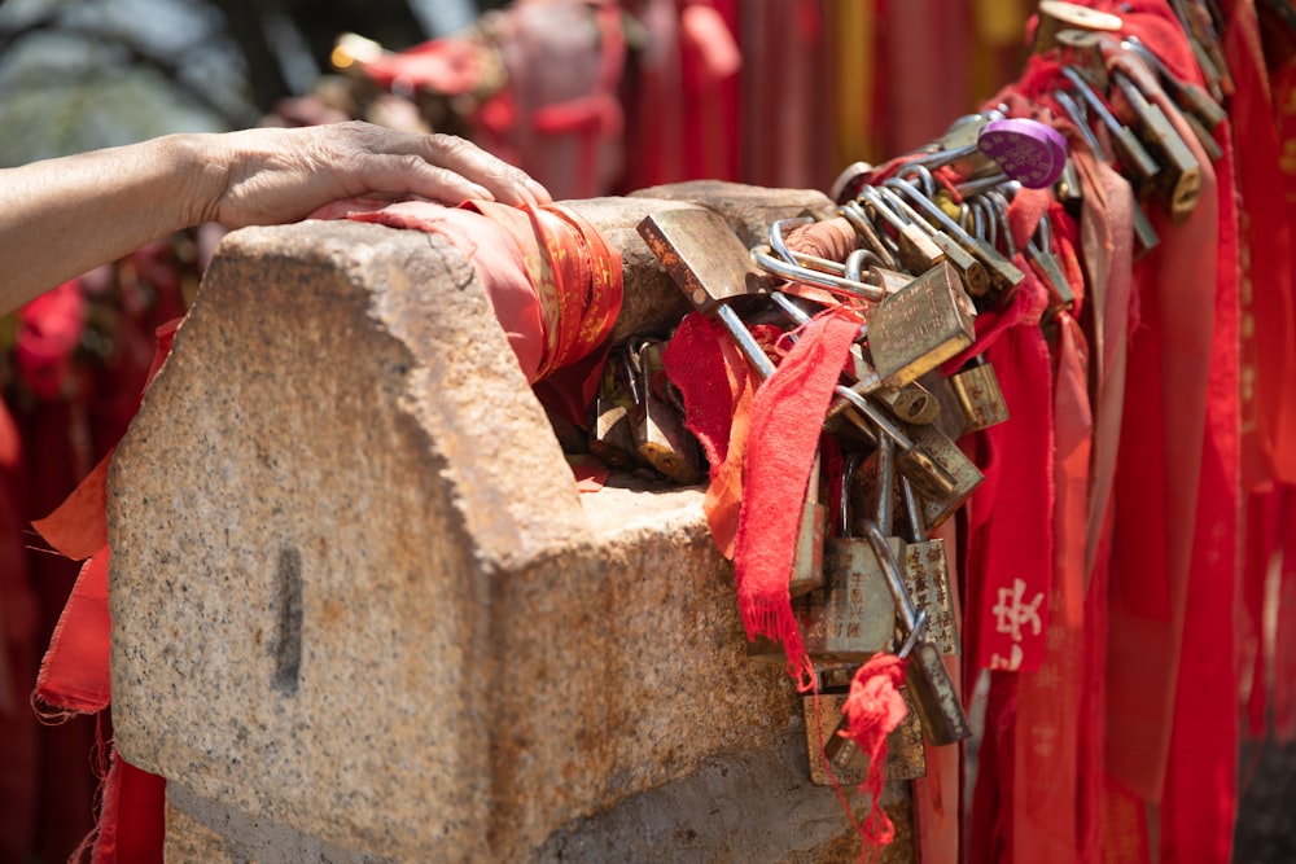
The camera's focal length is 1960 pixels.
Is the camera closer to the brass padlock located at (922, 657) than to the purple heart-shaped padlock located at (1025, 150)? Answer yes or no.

yes

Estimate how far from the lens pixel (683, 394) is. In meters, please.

That's 1.019 m.

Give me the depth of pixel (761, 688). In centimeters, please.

It's roughly 100.4 cm from the lens.

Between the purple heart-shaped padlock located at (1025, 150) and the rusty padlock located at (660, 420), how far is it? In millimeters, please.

About 262 mm apart.

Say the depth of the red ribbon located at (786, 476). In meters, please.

Depth: 0.937 m.

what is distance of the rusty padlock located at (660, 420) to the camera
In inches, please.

The depth is 40.6 in.

